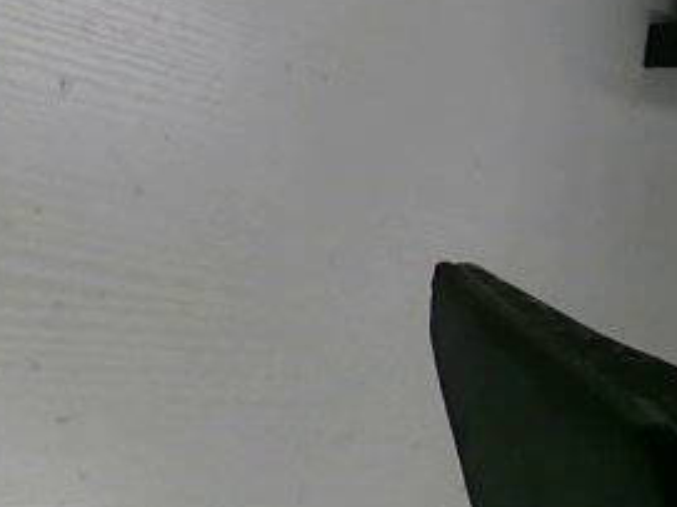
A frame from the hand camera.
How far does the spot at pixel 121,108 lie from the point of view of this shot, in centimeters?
29.0
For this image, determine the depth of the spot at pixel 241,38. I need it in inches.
12.3
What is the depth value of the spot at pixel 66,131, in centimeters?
28.0
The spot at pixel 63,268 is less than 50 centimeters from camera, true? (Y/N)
Y.
